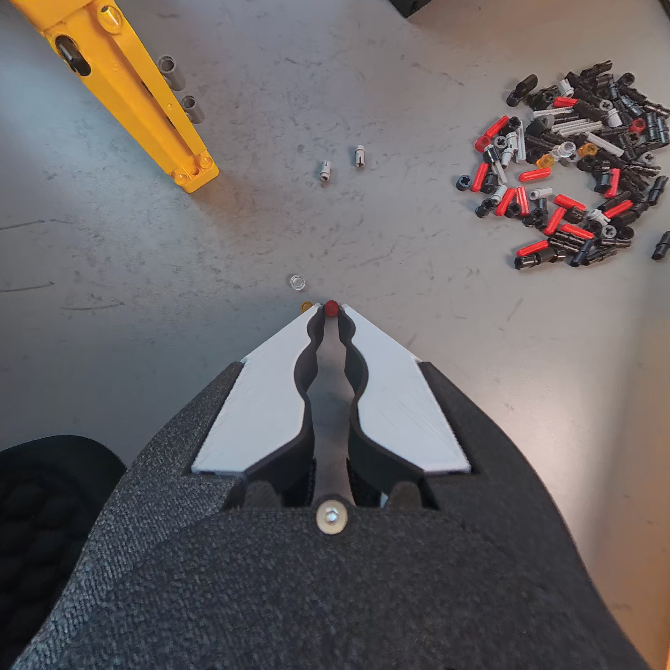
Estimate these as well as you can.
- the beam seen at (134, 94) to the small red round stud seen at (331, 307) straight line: 11.8 cm
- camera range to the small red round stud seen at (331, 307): 15.3 cm
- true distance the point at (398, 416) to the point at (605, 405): 14.8 cm
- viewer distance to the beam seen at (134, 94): 11.0 cm
